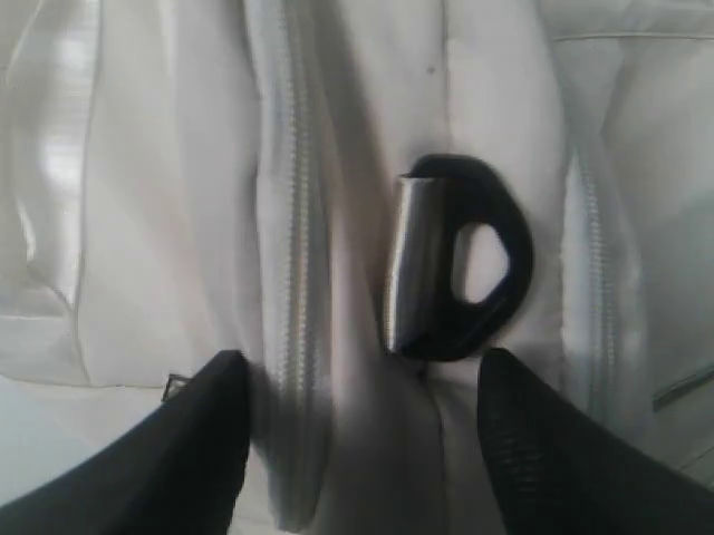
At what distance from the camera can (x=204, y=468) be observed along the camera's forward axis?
9.9 cm

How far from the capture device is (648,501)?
0.213 ft

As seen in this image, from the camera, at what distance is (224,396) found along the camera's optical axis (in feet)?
0.344

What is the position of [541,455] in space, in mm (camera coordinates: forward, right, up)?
(91, 31, -35)

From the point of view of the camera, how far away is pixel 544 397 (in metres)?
0.094

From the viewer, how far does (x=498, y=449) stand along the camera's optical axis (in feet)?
0.362

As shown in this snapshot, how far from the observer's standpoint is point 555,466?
0.086 metres

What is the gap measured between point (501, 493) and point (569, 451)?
3.3 centimetres

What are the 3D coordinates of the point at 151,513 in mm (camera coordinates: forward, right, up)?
(75, -28, -37)

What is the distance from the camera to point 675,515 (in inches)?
2.43

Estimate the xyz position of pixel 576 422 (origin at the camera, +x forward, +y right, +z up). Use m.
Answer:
(0.085, 0.034, -0.028)

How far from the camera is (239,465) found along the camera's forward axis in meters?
0.112

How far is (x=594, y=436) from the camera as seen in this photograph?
0.267ft
